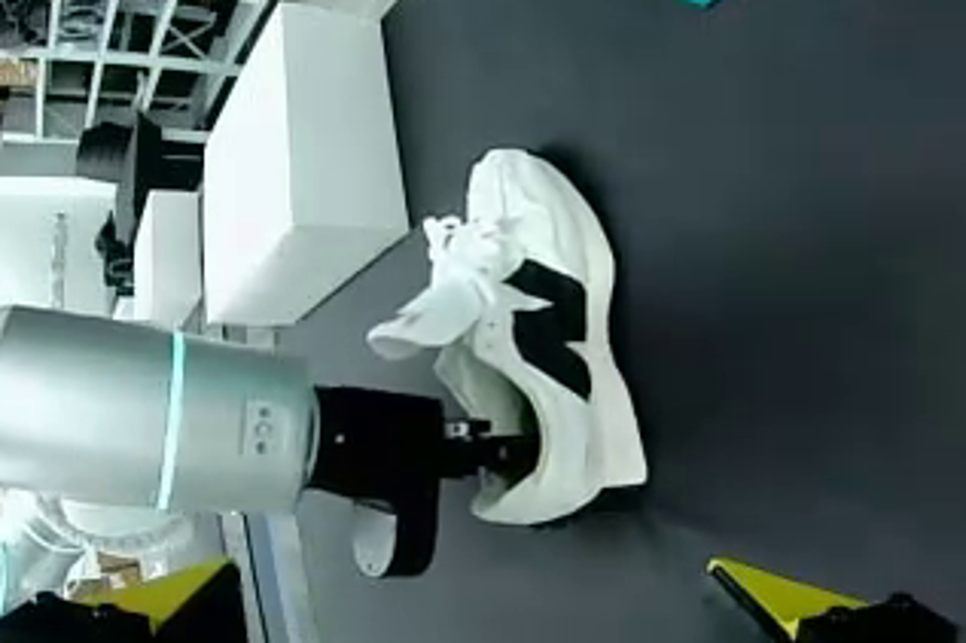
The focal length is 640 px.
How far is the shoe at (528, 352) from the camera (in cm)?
46.9
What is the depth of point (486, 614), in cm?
59.7
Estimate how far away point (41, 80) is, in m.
3.386
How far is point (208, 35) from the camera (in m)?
3.930
